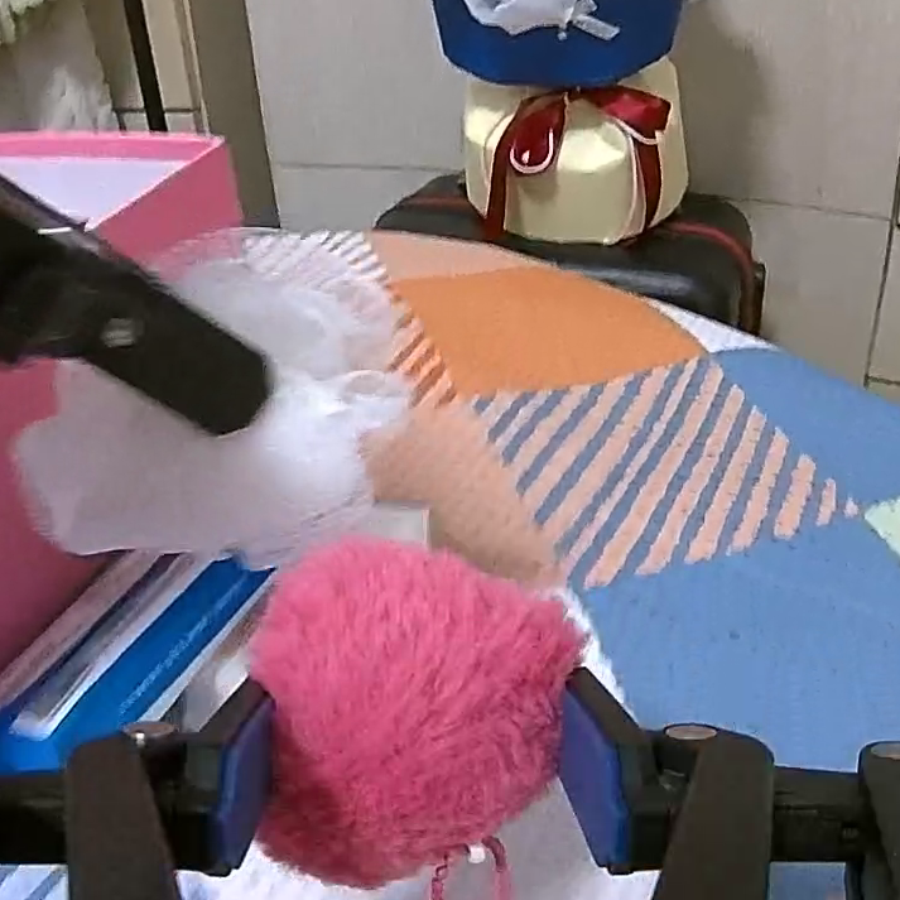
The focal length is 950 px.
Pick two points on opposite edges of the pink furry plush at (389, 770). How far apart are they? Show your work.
True size ~ 5.3 cm
Edge pixels: (364, 887), (436, 553)
Size in the image = sqrt((436 - 364)**2 + (887 - 553)**2) = 342 px
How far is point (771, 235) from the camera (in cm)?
91.4
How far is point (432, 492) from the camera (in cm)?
34.4
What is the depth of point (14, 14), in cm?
100.4
